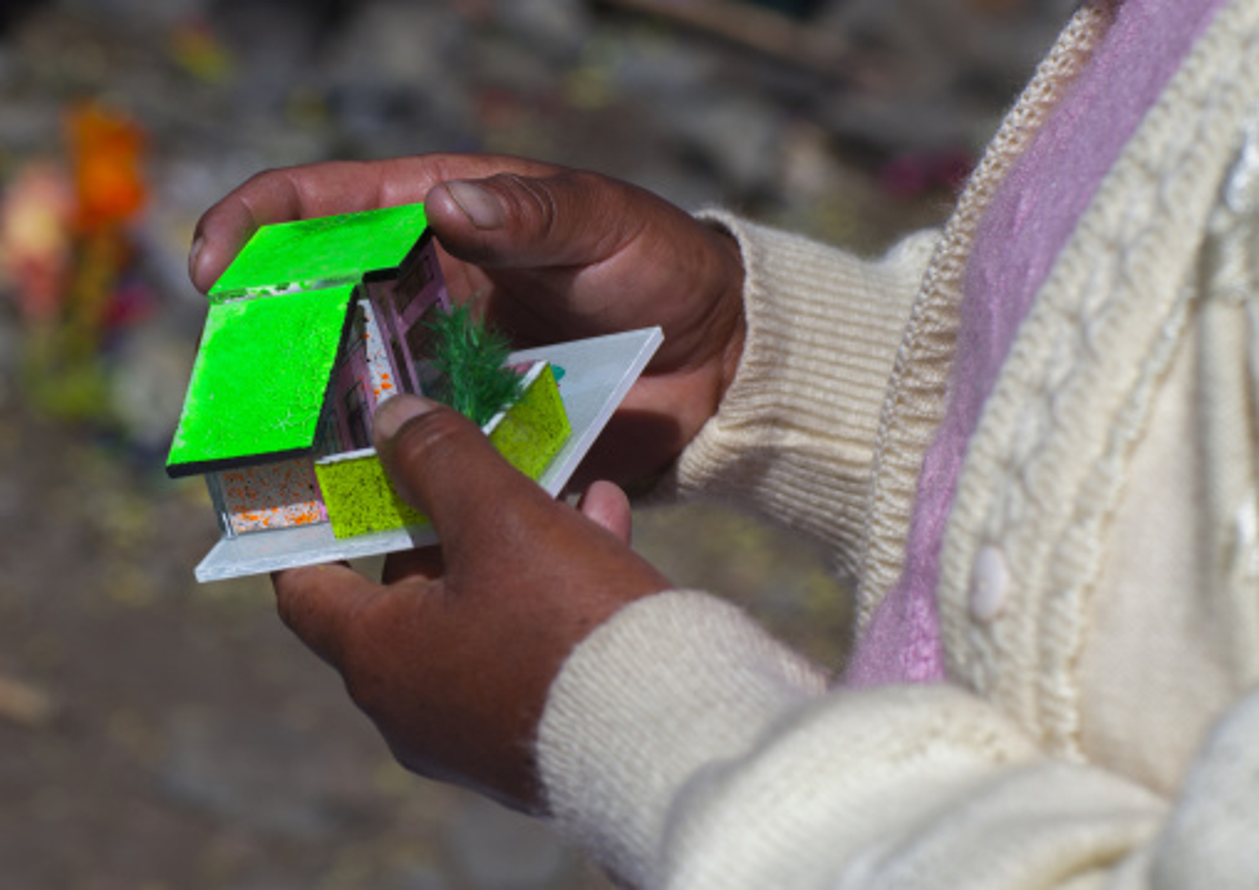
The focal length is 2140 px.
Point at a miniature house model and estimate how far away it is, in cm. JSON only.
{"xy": [335, 378], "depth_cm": 50.1}
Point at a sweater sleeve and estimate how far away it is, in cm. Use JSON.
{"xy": [806, 383], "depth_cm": 58.5}
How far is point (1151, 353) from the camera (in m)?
0.393
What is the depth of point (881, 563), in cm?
50.0
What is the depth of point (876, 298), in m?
0.598
